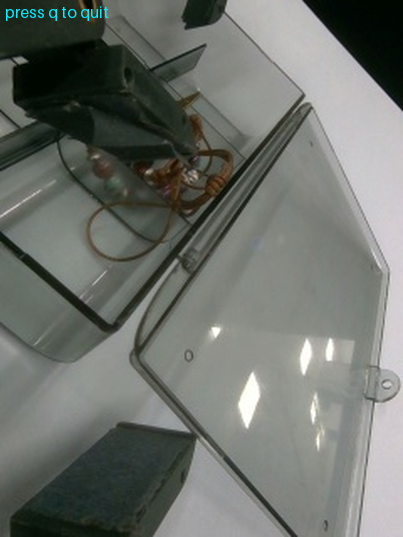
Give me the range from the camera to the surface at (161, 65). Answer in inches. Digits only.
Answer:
6.6
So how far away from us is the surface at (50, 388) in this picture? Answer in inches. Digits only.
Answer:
4.4
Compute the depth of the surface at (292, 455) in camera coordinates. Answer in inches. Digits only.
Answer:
5.9
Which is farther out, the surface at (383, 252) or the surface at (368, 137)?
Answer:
surface at (368, 137)
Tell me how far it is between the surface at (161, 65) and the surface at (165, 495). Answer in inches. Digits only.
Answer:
6.7
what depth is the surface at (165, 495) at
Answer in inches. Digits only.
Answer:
2.9
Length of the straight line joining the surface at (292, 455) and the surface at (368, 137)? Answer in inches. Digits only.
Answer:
12.9
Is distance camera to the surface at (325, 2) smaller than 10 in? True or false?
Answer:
False
